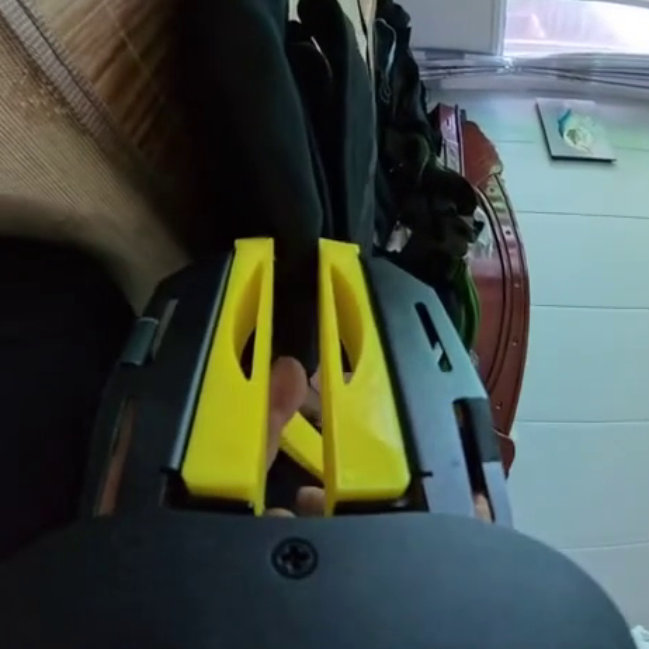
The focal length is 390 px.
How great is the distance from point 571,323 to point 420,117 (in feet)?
8.579

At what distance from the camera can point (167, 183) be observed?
0.396 m

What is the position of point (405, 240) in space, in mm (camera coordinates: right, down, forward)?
(395, -397, 1856)

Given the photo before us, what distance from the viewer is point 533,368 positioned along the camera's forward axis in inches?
127.91

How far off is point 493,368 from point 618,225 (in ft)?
7.524

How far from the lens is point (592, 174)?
384.0cm

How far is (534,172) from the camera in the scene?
158.84 inches

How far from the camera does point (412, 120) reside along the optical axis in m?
1.751

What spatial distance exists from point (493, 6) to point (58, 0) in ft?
17.196

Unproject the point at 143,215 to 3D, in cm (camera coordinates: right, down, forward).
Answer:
(-19.3, -11.2, 38.1)

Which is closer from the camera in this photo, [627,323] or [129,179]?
[129,179]

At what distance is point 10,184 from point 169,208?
18.2 centimetres

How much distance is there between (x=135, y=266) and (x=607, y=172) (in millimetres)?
5254

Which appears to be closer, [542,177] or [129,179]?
[129,179]

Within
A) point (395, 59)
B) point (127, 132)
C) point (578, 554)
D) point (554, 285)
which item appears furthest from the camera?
point (554, 285)

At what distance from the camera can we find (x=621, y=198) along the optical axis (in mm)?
3642

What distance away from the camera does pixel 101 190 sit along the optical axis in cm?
32.3

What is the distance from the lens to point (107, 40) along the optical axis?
0.262 meters

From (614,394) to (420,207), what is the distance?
278.0cm

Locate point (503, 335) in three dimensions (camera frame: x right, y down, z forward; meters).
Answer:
(1.557, 0.130, 3.269)

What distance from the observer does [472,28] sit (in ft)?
12.385

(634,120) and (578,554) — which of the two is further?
(634,120)

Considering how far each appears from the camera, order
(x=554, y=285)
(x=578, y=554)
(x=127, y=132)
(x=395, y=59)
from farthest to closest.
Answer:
(x=554, y=285) > (x=578, y=554) > (x=395, y=59) > (x=127, y=132)
